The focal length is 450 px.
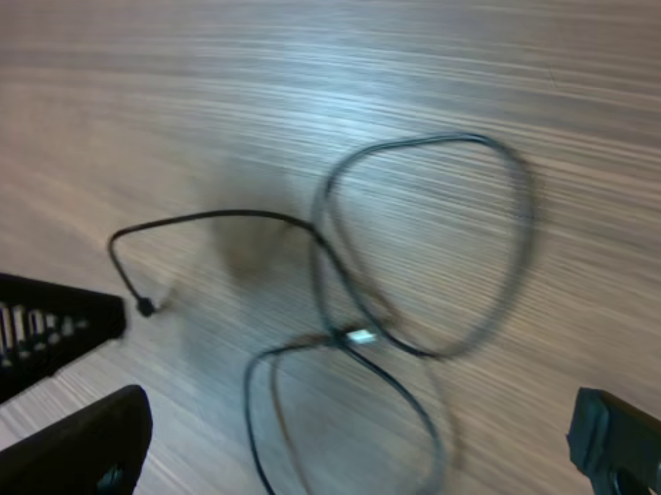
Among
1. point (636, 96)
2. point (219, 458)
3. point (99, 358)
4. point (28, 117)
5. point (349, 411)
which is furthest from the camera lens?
point (28, 117)

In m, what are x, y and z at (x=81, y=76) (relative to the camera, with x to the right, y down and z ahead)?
(-0.197, -0.137, 0.370)

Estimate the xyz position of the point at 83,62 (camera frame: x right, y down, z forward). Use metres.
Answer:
(-0.195, -0.147, 0.368)

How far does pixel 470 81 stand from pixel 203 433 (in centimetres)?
27.9

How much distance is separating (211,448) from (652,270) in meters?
0.28

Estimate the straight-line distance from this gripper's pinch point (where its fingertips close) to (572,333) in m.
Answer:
0.13

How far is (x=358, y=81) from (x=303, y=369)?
16.4 cm

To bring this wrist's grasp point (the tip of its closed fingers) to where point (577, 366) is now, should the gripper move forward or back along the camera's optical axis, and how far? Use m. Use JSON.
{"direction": "forward", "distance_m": 0.089}

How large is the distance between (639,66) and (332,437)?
235 mm

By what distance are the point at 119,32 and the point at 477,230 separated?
0.30m

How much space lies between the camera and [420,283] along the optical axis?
0.22 m

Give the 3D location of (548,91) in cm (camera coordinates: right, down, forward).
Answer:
(9.4, -6.7, 18.4)

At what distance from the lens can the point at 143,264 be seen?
0.34 m

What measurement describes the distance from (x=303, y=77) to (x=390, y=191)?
8.5cm

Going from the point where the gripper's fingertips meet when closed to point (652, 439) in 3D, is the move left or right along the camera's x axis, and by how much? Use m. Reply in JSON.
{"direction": "right", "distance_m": 0.044}

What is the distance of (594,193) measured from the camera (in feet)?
0.58

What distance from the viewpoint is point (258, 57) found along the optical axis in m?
0.27

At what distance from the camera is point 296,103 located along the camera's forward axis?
256 mm

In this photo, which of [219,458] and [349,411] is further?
[219,458]

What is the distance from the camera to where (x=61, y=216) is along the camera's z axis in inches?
15.56

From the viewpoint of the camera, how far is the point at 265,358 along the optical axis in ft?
0.92

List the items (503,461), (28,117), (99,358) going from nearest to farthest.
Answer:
1. (503,461)
2. (99,358)
3. (28,117)

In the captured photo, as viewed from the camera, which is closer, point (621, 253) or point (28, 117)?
point (621, 253)

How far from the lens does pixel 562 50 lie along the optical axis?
180 millimetres

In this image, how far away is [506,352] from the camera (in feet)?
0.66

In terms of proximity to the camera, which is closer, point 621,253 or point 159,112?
point 621,253

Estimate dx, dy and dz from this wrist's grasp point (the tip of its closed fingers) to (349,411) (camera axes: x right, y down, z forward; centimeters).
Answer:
(0.3, 5.7, 15.4)
